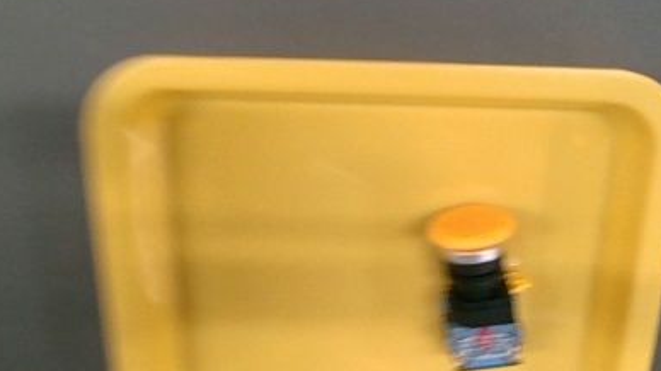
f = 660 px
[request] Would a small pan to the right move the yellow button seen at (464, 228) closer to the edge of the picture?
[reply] no
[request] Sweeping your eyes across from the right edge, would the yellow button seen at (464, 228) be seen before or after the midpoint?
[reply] before
